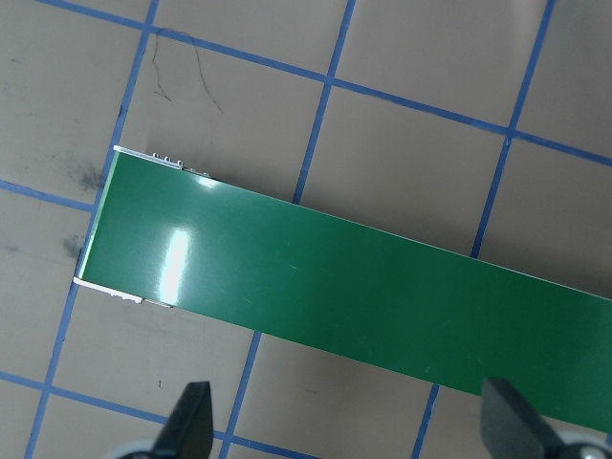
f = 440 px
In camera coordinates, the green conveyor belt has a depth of 49.7 cm.
